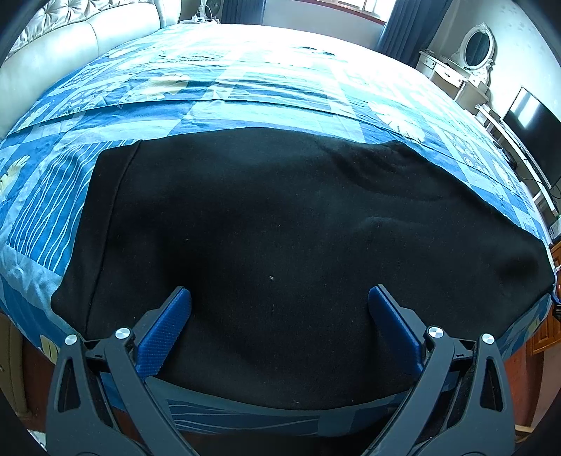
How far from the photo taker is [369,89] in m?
0.38

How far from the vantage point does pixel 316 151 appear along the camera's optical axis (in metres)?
0.16

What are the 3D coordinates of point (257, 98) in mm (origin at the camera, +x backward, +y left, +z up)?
(-255, 31, 174)

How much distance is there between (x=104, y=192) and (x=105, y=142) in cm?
12.2

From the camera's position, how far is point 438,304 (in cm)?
11.8

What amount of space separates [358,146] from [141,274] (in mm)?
199

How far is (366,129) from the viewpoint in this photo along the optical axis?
25.1 centimetres

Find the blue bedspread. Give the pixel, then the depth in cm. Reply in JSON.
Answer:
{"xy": [245, 88], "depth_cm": 27.1}

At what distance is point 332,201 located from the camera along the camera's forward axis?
0.14 meters

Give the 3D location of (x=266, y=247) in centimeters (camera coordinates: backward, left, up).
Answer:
(-11.6, 0.7, -1.1)

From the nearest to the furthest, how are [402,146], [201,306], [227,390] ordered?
[227,390], [201,306], [402,146]

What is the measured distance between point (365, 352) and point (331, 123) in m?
0.24

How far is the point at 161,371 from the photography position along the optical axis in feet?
0.26

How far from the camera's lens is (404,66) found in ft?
3.08

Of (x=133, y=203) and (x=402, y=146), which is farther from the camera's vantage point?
(x=402, y=146)

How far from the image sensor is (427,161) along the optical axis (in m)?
0.21

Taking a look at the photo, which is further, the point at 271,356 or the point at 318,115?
the point at 318,115

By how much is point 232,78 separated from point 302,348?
0.38m
